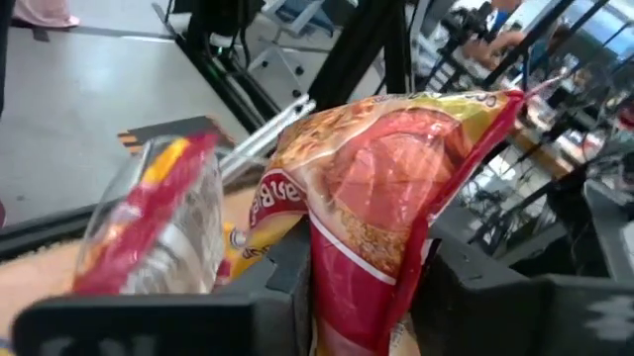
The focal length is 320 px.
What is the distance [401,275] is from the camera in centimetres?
7.6

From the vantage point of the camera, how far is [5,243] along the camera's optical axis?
0.21m

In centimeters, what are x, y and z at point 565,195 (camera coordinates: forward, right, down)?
(46.8, 36.6, 2.4)

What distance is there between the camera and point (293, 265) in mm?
69

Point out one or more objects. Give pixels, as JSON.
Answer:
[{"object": "red noodle packet", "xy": [376, 188]}]

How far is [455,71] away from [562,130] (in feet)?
1.88

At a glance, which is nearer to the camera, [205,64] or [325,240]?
[325,240]

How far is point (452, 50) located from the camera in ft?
5.48

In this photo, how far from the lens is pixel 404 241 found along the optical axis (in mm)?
76

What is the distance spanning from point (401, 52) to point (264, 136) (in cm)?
16.6

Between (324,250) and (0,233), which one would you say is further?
(0,233)

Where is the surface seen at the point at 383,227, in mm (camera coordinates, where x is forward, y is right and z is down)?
(78, 16, 12)

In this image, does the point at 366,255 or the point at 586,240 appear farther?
the point at 586,240

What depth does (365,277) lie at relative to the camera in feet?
0.26

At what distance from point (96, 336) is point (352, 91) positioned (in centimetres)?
33.3

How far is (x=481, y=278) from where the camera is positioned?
2.48 inches

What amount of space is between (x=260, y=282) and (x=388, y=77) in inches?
11.22

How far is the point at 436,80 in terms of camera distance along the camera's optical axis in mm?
1724
